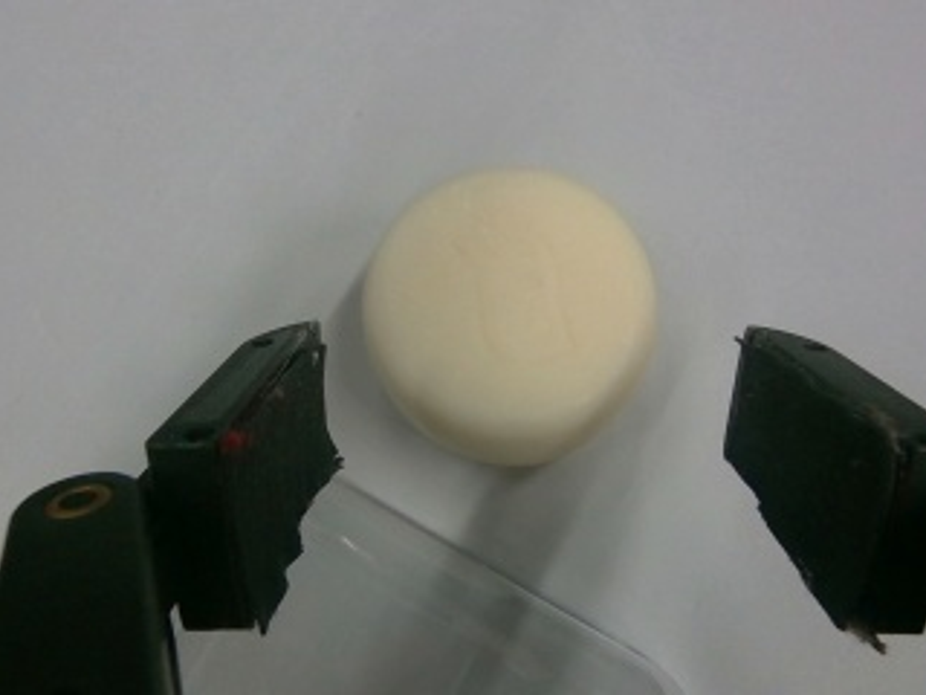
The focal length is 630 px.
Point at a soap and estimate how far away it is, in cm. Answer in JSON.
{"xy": [510, 311], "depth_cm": 13.1}
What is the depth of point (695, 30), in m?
0.195
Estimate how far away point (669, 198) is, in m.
0.177
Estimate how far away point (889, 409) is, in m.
0.073
